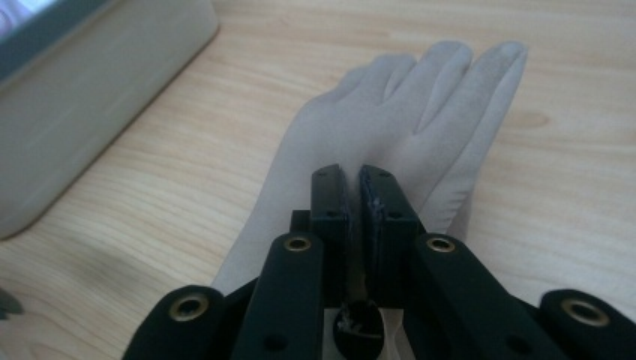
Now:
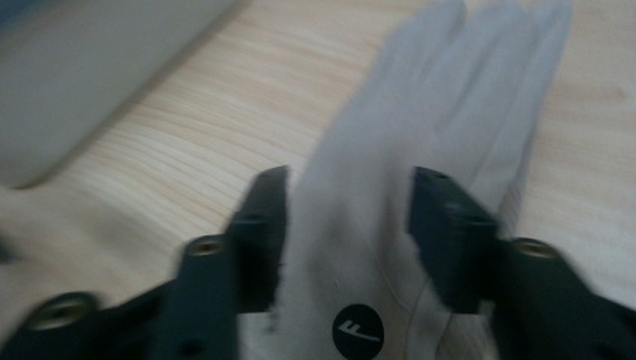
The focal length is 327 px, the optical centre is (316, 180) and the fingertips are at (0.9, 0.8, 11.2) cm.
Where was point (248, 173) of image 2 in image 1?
[233, 209]
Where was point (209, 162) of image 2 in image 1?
[194, 201]
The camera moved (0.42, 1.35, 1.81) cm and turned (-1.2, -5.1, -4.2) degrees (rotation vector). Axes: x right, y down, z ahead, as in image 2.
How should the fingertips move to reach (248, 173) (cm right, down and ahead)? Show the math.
Same point in image 1: (233, 209)
Lens distortion: small
Without the rotation = (233, 209) rotated by (1.2, 5.1, 4.2) degrees = (262, 197)
Parallax in y = 197 - 173 = 24 px
Pixels from centre = 197 - 180 = 17 px
Depth = (focal length * move down - pixels from centre * move ahead) / parallax = (327 * 1.35 - 17 * 1.81) / 24 = (441.45 - 30.77) / 24 = 410.68 / 24 = 17.1 cm
Right of the camera = (x - centre x) * depth / focal length = (248 - 316) * 17.1 / 327 = -3.6 cm
Down from the camera = (y - centre y) * depth / focal length = (173 - 180) * 17.1 / 327 = -0.4 cm
From the fingertips = (right, down, depth) - fingertips = (-3.6, -0.4, 17.1) - (0.9, 0.8, 11.2) = (-4.5, -1.2, 5.9) cm
Would closing now pinch that exact spot? no
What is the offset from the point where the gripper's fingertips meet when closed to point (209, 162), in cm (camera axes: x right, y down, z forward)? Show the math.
Same point in image 1: (194, 201)
Lens distortion: small
Without the rotation = (194, 201) rotated by (1.2, 5.1, 4.2) degrees = (225, 186)
Parallax in y = 186 - 162 = 24 px
Pixels from centre = 186 - 180 = 6 px
Depth = (focal length * move down - pixels from centre * move ahead) / parallax = (327 * 1.35 - 6 * 1.81) / 24 = (441.45 - 10.86) / 24 = 430.59 / 24 = 17.9 cm
Right of the camera = (x - centre x) * depth / focal length = (209 - 316) * 17.9 / 327 = -5.9 cm
Down from the camera = (y - centre y) * depth / focal length = (162 - 180) * 17.9 / 327 = -1.0 cm
From the fingertips = (right, down, depth) - fingertips = (-5.9, -1.0, 17.9) - (0.9, 0.8, 11.2) = (-6.8, -1.8, 6.7) cm
Would closing now pinch that exact spot? no
